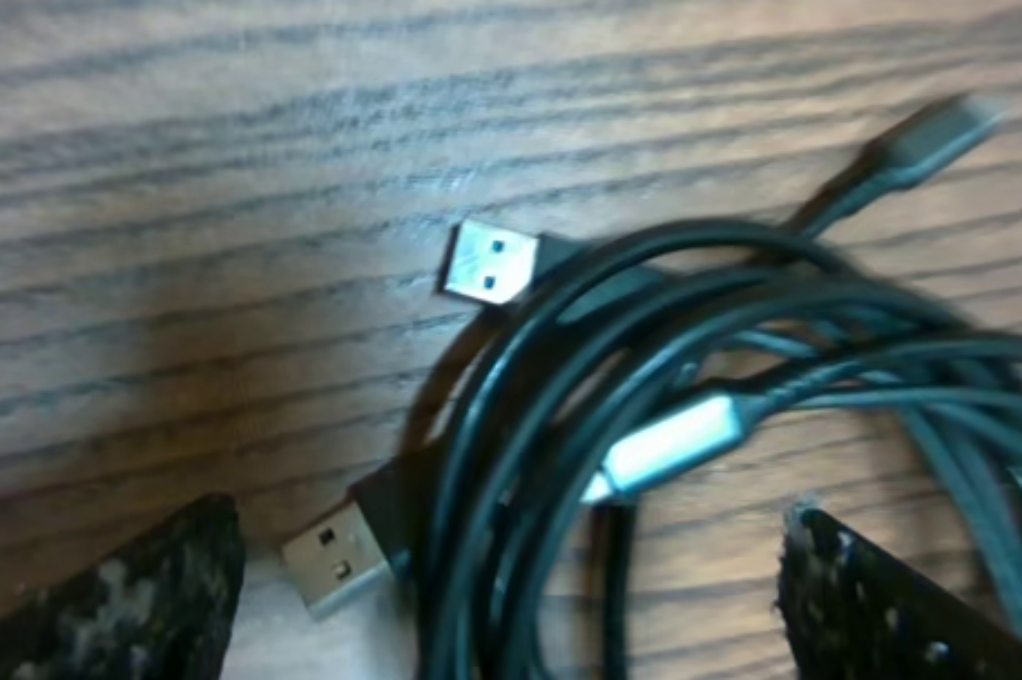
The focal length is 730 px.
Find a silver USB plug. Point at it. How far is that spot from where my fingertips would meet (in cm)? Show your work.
Where the fingertips would meet: pixel (514, 541), depth ~ 9.5 cm
Silver USB plug: pixel (492, 250), depth ~ 11.7 cm
Ahead = object depth - fingertip depth = 11.7 - 9.5 = 2.2 cm
Right of the fingertips ~ -0.4 cm
Down from the fingertips ~ -3.9 cm
Distance = sqrt(ahead**2 + right**2 + down**2) = sqrt(2.2**2 + (-0.4)**2 + (-3.9)**2) = 4.5 cm
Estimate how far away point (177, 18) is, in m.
0.106
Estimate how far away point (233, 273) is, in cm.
10.8
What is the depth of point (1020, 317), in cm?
15.1
